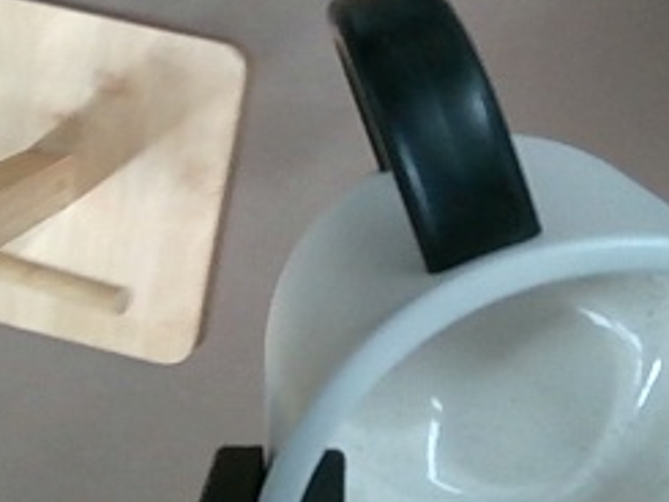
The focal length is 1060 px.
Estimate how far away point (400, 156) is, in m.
0.129
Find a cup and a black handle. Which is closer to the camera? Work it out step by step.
Cup: at (585, 399), depth ~ 20.7 cm
Black handle: at (421, 85), depth ~ 12.9 cm
Compare the depths: 12.9 < 20.7
Closer: black handle
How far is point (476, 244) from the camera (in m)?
0.130
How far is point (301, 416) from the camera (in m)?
0.134
